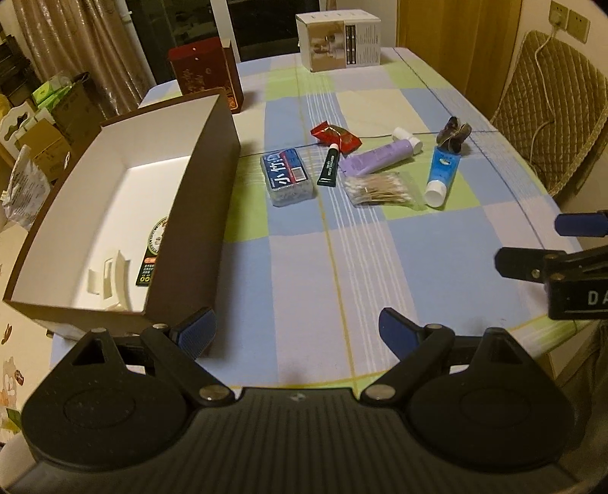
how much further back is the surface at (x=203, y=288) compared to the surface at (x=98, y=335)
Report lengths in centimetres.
about 19.2 cm
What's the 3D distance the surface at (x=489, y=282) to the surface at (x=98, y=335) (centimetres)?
about 34.8 cm
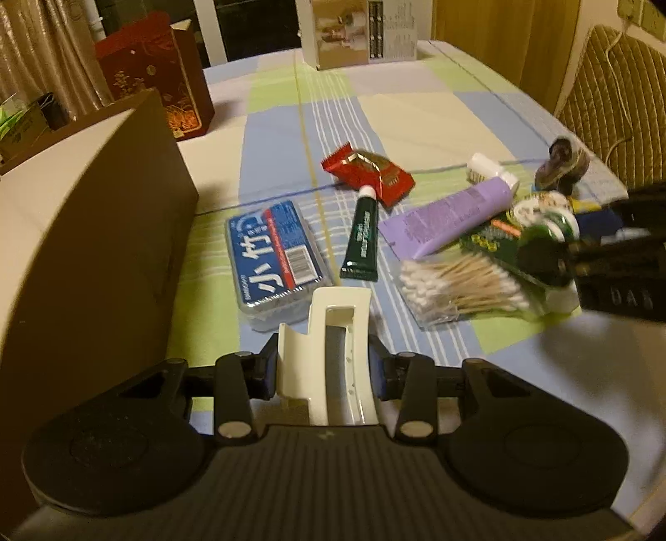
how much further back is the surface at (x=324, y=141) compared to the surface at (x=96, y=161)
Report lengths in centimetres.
about 18.3 cm
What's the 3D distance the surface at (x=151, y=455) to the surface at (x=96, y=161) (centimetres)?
about 14.6 cm
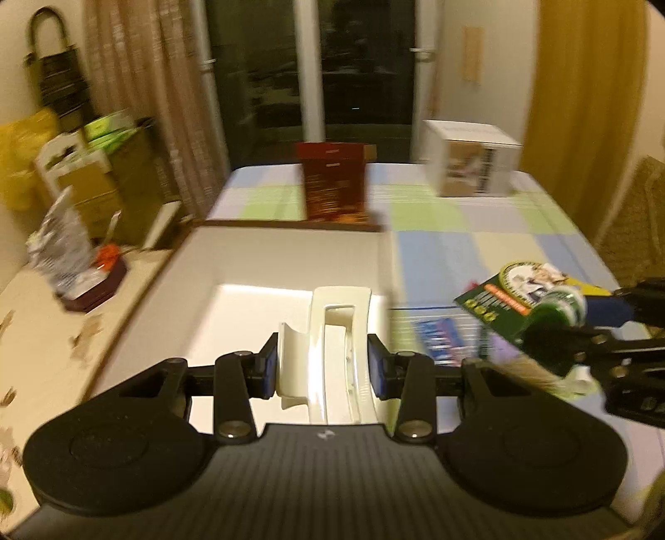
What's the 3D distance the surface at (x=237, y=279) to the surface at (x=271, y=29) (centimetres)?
about 159.9 cm
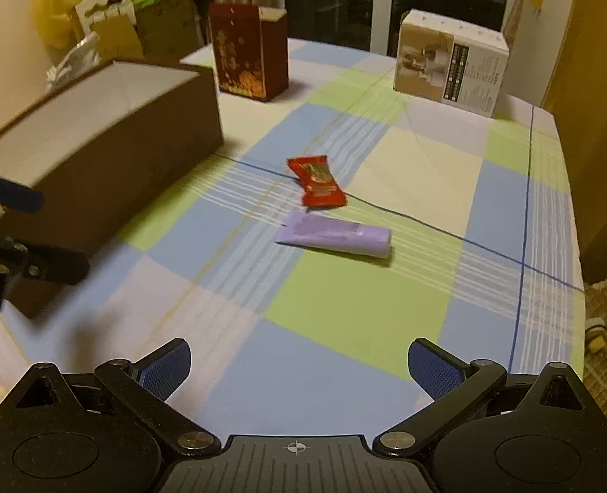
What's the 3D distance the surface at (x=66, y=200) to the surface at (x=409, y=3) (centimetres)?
about 193.7 cm
